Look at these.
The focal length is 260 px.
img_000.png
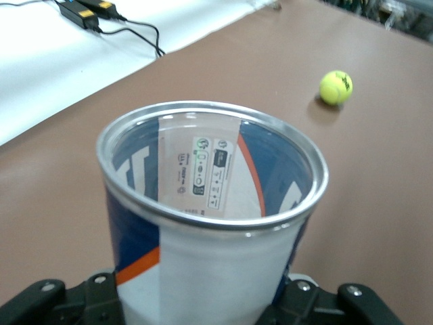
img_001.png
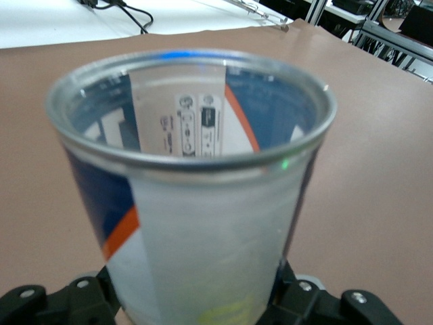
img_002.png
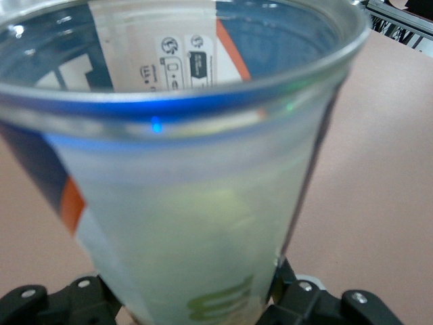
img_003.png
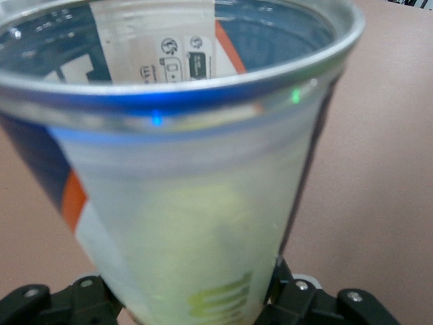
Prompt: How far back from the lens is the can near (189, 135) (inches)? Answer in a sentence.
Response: In this image, the depth of the can near (189, 135) is roughly 2.7 in.

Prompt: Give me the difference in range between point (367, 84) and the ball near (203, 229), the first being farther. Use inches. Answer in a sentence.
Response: Seen from the camera, point (367, 84) lies further off than the ball near (203, 229) by about 14.7 in.

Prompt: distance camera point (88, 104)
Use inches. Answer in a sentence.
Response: Relative to the camera, point (88, 104) sits at a depth of 2.6 in.

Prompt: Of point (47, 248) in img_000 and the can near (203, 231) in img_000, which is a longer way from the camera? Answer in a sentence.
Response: Between point (47, 248) in img_000 and the can near (203, 231) in img_000, the more distant from the lens is point (47, 248) in img_000.

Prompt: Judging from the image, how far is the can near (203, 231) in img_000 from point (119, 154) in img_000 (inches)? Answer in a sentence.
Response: The real-world distance between the can near (203, 231) in img_000 and point (119, 154) in img_000 is approximately 2.7 in.

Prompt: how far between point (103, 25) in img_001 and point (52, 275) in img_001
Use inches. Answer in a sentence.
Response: A straight line from point (103, 25) in img_001 to point (52, 275) in img_001 would be 22.7 in long.

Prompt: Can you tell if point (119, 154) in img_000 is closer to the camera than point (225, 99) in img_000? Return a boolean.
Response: true

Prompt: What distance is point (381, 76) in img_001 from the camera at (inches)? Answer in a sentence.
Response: Looking through the camera, point (381, 76) in img_001 is about 30.3 in away.

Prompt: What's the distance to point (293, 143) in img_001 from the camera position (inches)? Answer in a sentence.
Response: Along the camera's viewing axis, point (293, 143) in img_001 is 4.3 in out.

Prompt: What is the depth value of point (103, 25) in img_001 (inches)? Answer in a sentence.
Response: The range from the camera to point (103, 25) in img_001 is 23.5 in.

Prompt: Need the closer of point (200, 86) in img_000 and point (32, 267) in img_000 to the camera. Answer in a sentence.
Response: In the comparison between point (200, 86) in img_000 and point (32, 267) in img_000, the closer to the camera is point (32, 267) in img_000.

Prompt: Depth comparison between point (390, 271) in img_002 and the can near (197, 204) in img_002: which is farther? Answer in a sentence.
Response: Of point (390, 271) in img_002 and the can near (197, 204) in img_002, the one farther from the camera is point (390, 271) in img_002.

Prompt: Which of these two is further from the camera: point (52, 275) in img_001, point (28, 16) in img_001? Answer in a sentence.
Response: Between point (52, 275) in img_001 and point (28, 16) in img_001, the more distant from the lens is point (28, 16) in img_001.

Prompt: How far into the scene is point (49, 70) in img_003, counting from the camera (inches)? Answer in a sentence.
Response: The camera's distance to point (49, 70) in img_003 comes out to 5.2 in.

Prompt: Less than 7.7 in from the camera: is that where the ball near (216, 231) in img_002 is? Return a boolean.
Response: true

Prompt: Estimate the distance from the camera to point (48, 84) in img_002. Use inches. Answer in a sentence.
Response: The picture puts point (48, 84) in img_002 at a depth of 5.3 in.

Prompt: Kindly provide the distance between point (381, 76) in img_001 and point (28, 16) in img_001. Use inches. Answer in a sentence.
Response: The vector from point (381, 76) in img_001 to point (28, 16) in img_001 has a length of 35.8 in.

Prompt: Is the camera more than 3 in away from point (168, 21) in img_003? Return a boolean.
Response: true

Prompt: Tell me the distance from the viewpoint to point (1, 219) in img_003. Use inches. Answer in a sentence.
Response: The camera sees point (1, 219) in img_003 at a depth of 9.7 in.

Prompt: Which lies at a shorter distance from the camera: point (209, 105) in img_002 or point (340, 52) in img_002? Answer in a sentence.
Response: Between point (209, 105) in img_002 and point (340, 52) in img_002, the one that comes first in depth is point (209, 105) in img_002.

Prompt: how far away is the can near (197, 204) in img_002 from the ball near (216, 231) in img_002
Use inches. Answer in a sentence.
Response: The distance separating the ball near (216, 231) in img_002 and the can near (197, 204) in img_002 is roughly 0.5 in.

